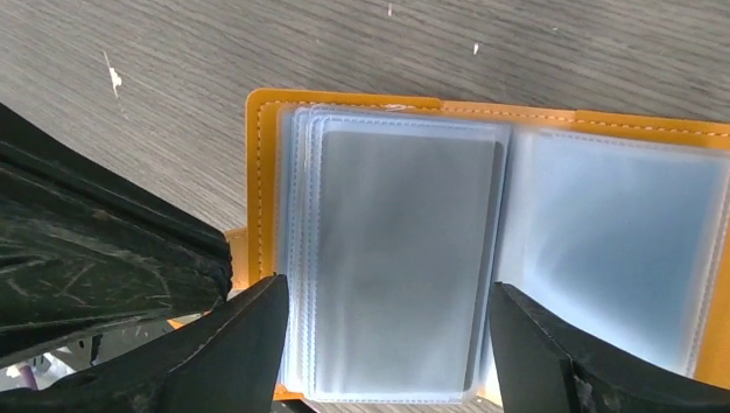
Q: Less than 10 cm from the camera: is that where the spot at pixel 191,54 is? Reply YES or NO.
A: NO
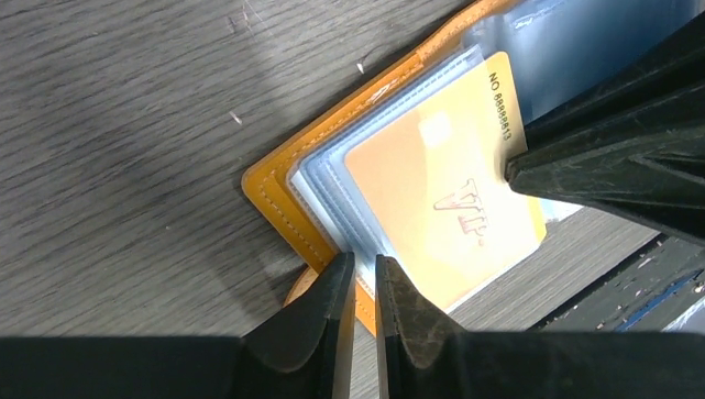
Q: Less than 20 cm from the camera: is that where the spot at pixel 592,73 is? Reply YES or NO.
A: YES
